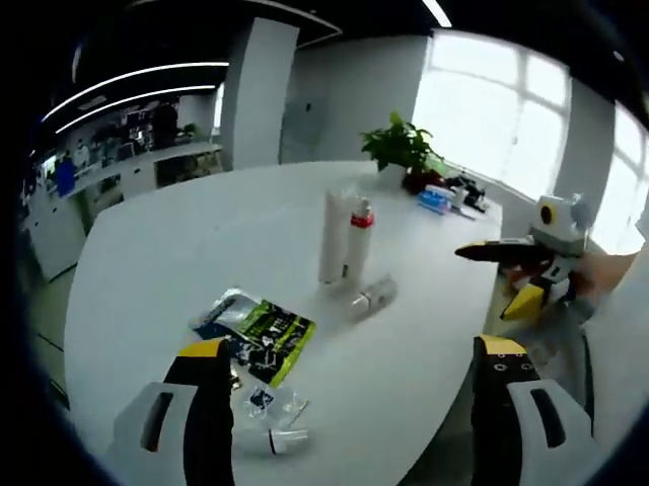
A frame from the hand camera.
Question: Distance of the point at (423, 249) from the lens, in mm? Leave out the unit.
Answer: 541

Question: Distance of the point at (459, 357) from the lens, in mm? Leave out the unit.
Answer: 270

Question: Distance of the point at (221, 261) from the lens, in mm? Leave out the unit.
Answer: 373

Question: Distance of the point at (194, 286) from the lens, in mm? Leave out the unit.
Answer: 305

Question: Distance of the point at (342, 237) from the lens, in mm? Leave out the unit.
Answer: 299

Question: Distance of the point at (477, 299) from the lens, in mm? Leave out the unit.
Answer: 395

